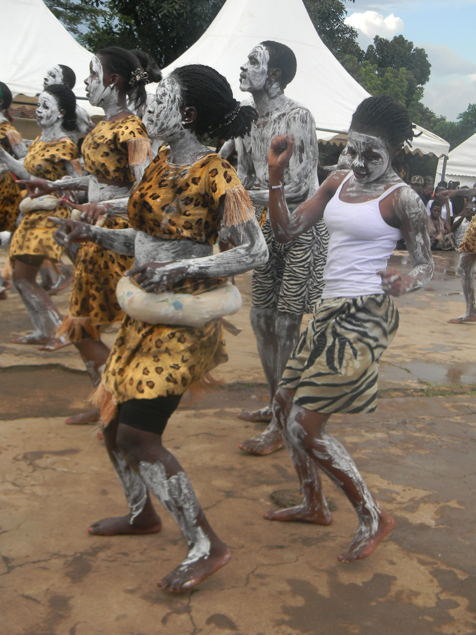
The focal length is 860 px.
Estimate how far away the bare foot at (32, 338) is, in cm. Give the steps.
Opposite edges: (12, 339), (48, 341)
Real size ≈ 22.0 cm
Size in the image = √((48 − 12)² + (341 − 339)²) = 36 px
Depth = focal length × real size / size in the image = 860 × 22.0 / 36 = 525.6 cm
